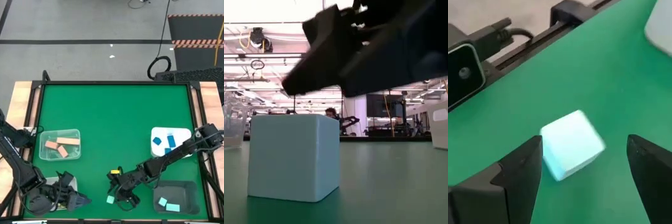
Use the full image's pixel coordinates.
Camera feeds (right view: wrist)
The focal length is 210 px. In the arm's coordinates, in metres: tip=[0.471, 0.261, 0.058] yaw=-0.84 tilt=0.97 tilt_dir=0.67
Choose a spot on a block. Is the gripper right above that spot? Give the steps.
Block: at (572, 144)
Going straight down, the gripper lands at: (578, 156)
Gap right in the picture ≈ -0.003 m
Gap up in the picture ≈ 0.007 m
Picture right, in the arm's axes = (cos(yaw), sin(yaw)) = (cos(-0.84), sin(-0.84)) = (0.667, -0.745)
Picture up, in the arm's axes = (-sin(yaw), cos(yaw)) = (0.745, 0.667)
Move = gap right · picture right + gap up · picture up = -0.003 · (0.667, -0.745) + 0.007 · (0.745, 0.667) = (0.003, 0.007) m
Target = tip + move = (0.471, 0.261) + (0.003, 0.007) = (0.474, 0.268) m
Distance to move = √(0.003² + 0.007²) = 0.008 m
Lined up (within 0.02 m)? 0.008 < 0.02, so yes
